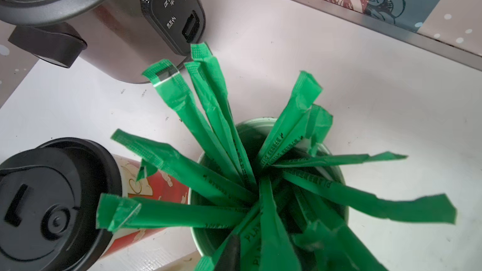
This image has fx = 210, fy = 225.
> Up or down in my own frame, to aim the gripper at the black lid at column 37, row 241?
down
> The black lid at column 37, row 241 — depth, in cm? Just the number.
12.3
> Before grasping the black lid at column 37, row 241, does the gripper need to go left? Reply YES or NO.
YES
